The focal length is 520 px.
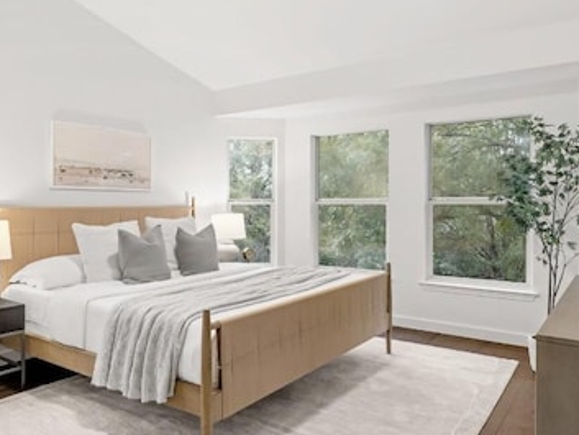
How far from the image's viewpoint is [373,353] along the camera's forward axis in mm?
4479

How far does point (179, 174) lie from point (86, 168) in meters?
1.18

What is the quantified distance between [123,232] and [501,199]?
306 cm

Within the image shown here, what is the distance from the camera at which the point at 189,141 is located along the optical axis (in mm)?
5641

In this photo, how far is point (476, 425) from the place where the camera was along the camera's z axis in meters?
3.13

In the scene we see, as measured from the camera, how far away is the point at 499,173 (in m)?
5.06

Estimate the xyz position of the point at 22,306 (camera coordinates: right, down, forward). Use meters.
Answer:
(-1.84, 0.61, 3.42)

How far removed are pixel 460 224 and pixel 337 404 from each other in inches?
105

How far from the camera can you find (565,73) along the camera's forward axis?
409 cm

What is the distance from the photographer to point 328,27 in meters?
4.33

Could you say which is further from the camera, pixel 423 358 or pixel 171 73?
pixel 171 73

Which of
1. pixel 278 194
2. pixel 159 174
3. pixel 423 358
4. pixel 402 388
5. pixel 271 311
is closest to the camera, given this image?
pixel 271 311

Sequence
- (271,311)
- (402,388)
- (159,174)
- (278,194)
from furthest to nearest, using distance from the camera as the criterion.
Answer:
(278,194)
(159,174)
(402,388)
(271,311)

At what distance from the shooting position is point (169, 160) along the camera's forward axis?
5426mm

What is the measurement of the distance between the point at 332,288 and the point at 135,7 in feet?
9.89

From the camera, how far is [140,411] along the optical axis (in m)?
3.11

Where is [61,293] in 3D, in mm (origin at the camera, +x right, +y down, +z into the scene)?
(-1556, 514, 3412)

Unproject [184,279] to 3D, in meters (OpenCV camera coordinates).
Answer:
(-0.81, 0.48, 3.94)

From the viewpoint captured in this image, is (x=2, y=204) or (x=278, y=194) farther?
(x=278, y=194)

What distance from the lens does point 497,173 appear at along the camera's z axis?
5104mm

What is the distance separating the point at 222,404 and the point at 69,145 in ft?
9.53

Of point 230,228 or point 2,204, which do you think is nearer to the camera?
point 2,204

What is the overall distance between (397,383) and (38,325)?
8.27 ft
